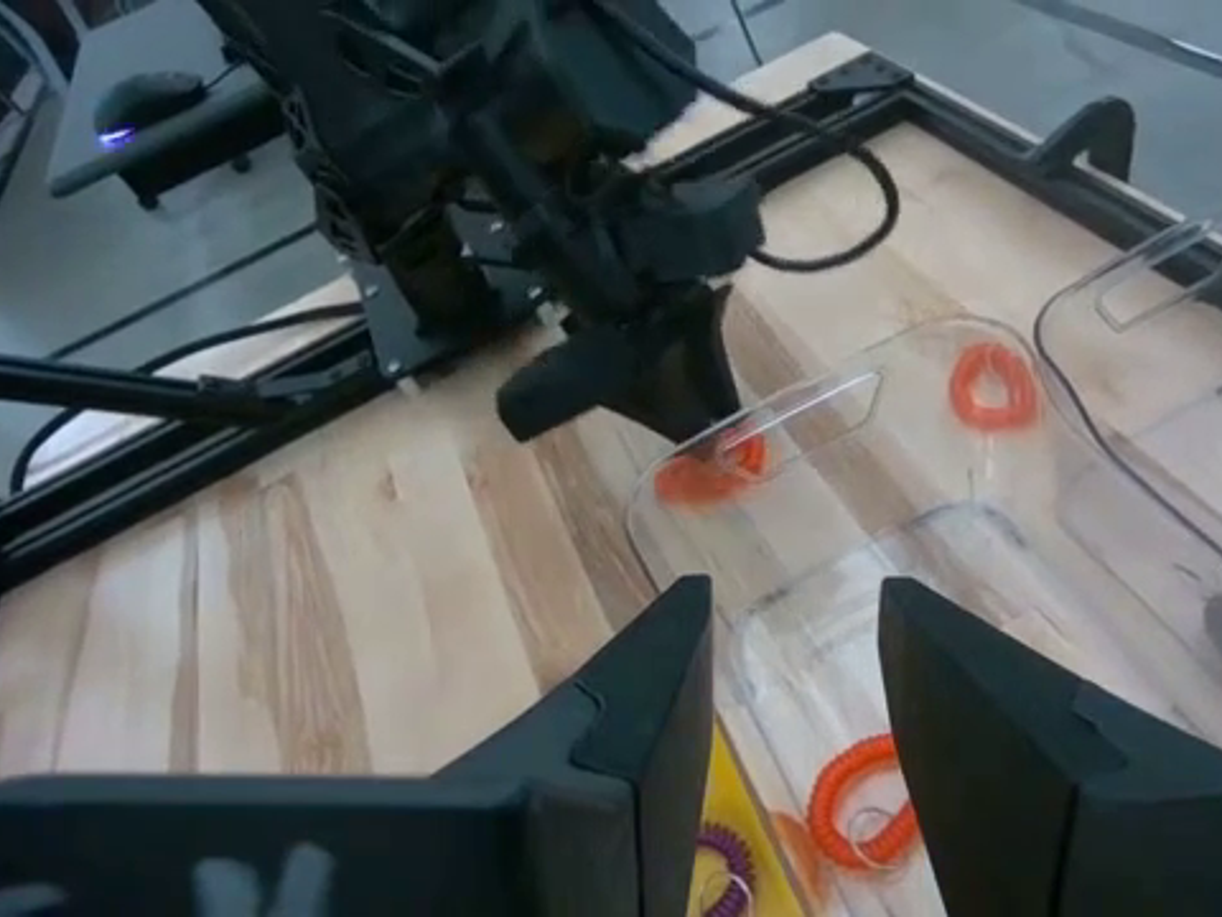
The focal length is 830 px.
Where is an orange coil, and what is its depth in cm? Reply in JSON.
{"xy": [989, 357], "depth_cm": 45.1}
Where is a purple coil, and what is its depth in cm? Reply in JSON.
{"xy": [719, 839], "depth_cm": 32.3}
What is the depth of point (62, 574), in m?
0.55
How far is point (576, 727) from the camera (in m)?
0.07
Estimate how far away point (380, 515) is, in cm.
50.0
